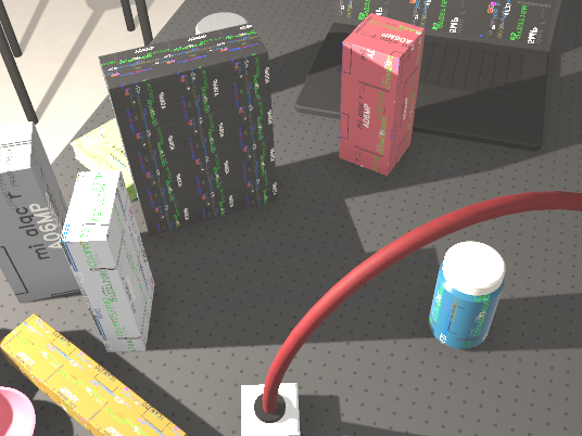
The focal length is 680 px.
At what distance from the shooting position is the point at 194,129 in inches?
28.57

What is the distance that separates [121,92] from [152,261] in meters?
0.214

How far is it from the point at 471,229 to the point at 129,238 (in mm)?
401

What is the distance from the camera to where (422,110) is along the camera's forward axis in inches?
37.14

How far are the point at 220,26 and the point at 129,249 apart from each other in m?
0.399

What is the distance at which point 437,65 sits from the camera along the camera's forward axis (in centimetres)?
101.2

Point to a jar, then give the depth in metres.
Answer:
(467, 294), 0.630 metres

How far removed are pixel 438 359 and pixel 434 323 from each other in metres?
0.037

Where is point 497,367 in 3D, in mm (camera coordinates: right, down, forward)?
(209, 151, 681)

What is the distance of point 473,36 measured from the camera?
1.052 m

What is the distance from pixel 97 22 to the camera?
7.811ft

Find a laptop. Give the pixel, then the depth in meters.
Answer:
(463, 43), 1.051 meters

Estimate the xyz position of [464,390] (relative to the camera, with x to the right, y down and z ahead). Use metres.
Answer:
(0.170, 0.170, 0.664)

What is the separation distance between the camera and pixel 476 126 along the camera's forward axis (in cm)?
91.6

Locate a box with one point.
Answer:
[109, 259]

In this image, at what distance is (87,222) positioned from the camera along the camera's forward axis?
0.590 metres

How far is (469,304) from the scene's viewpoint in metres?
0.633
